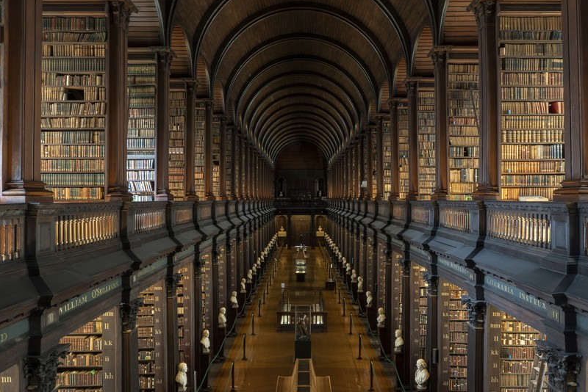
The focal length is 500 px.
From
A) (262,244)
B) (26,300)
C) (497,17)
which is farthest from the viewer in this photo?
(262,244)

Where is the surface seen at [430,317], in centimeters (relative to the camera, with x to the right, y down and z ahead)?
(258, 230, 947)

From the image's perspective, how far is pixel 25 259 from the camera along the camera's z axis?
15.1 feet

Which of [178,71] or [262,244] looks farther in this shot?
[262,244]

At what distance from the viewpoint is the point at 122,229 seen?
7136mm

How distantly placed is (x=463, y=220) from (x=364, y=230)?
1119 centimetres

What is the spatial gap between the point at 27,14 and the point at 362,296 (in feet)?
55.3

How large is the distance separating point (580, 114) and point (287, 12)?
14783 mm

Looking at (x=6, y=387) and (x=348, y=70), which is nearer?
(x=6, y=387)

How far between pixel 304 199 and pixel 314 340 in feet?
103

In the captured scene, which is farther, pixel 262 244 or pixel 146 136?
pixel 262 244

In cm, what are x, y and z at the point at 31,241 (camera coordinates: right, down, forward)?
(-240, 42, 465)

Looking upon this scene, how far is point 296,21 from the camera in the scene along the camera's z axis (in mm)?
19624

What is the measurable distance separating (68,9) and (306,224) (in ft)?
127

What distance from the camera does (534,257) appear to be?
216 inches

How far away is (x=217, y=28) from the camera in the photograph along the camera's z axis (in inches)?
615

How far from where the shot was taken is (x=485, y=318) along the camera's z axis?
7106 mm

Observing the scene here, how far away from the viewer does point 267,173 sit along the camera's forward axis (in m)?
46.4

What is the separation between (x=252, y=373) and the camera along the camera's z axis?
503 inches

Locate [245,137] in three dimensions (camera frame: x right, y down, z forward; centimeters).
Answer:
(-265, -317, 2733)

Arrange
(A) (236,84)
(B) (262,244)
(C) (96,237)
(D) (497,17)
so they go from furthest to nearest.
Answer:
1. (B) (262,244)
2. (A) (236,84)
3. (D) (497,17)
4. (C) (96,237)

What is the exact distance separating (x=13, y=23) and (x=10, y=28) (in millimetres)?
55

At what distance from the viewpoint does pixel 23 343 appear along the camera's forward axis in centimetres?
448
